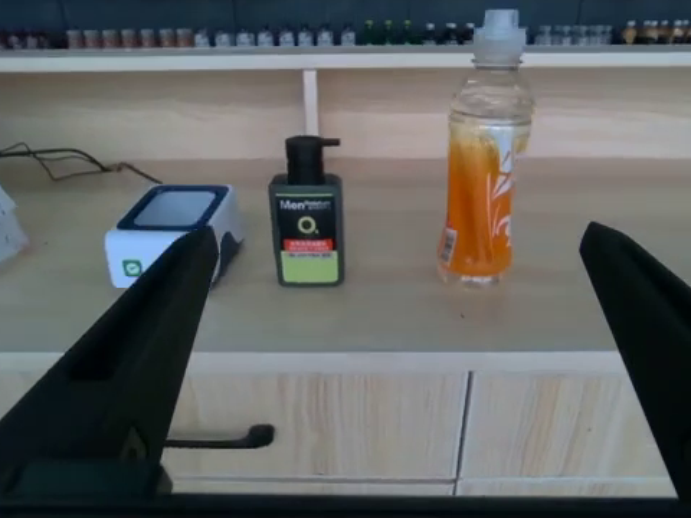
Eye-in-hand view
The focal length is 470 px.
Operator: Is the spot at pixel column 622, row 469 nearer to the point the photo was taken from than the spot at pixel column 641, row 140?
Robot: Yes.
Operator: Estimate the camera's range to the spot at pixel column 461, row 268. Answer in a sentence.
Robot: From the viewpoint of this photo, the spot at pixel column 461, row 268 is 39.5 cm away.
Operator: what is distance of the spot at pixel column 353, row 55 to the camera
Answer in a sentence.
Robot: The camera sees the spot at pixel column 353, row 55 at a depth of 60.9 cm.
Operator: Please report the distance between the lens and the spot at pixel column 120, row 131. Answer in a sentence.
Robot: From the lens, the spot at pixel column 120, row 131 is about 78.0 cm away.
